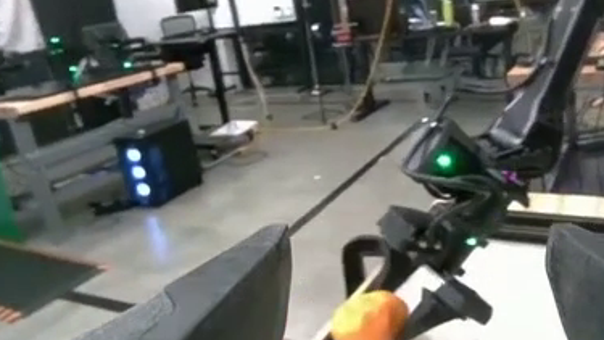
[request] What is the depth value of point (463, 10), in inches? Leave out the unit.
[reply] 177
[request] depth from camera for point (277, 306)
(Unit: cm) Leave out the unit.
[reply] 10
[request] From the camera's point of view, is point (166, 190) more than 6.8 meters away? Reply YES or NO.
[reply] NO.
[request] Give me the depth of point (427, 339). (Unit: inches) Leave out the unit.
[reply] 24
